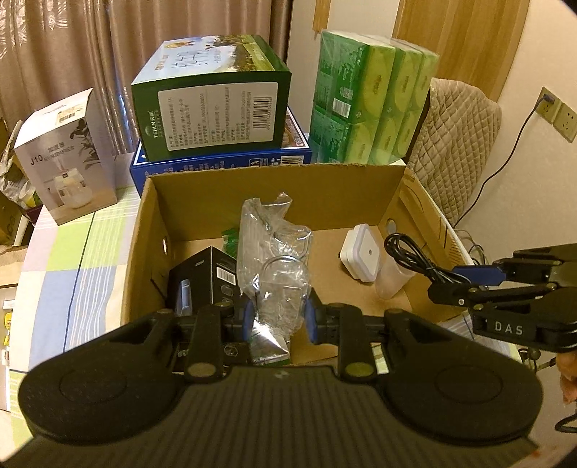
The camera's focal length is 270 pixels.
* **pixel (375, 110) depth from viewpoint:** 393 mm
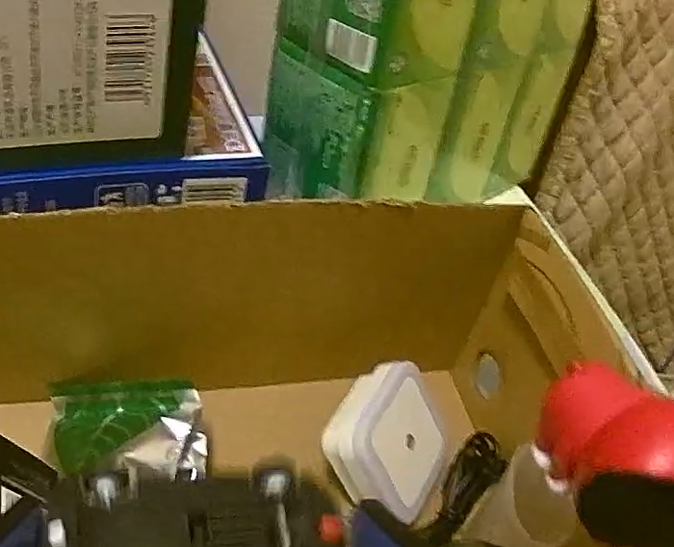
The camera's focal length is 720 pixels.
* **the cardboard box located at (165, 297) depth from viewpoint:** 322 mm
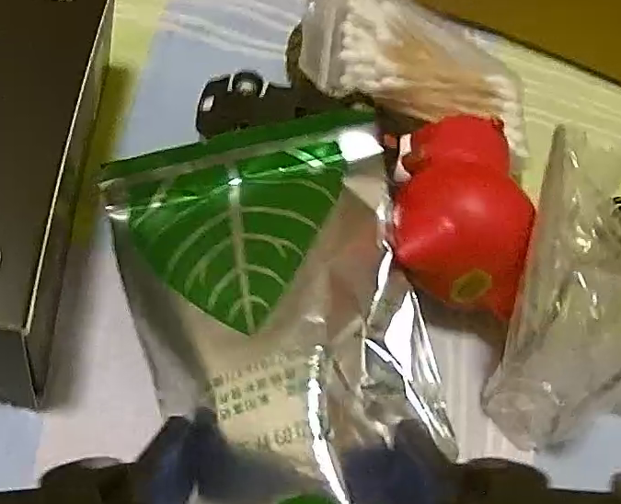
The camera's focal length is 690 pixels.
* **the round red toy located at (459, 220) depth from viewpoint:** 186 mm
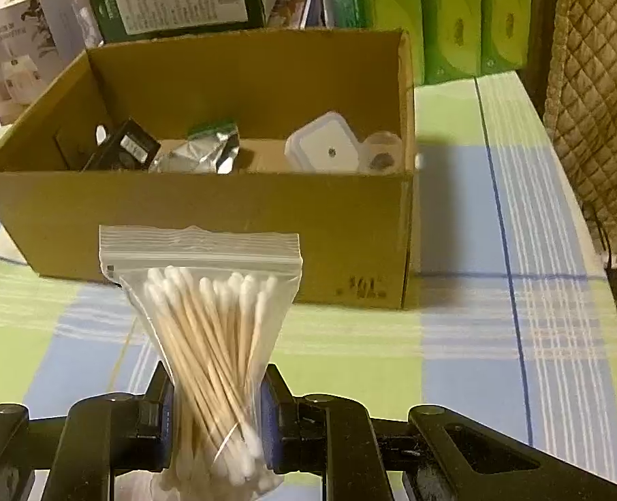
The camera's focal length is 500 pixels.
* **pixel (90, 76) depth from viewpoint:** 487 mm
